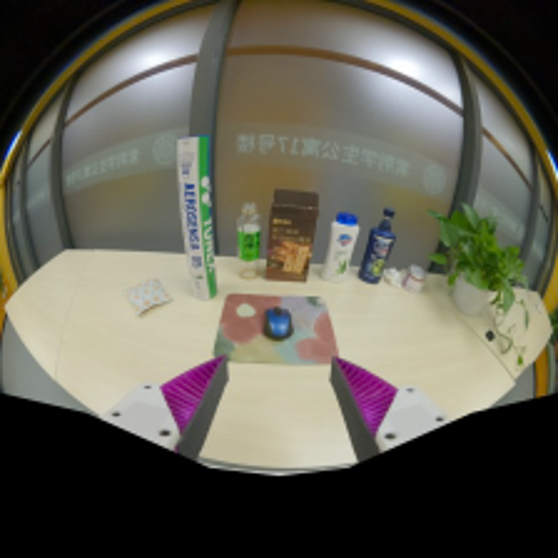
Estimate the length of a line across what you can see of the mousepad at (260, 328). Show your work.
Actual span ≈ 25.3 cm
Endpoints: (220, 328), (332, 328)
Span in pixels = 332 - 220 = 112 px
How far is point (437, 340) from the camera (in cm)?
45.5
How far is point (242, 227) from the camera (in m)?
0.536
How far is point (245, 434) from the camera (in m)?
0.279
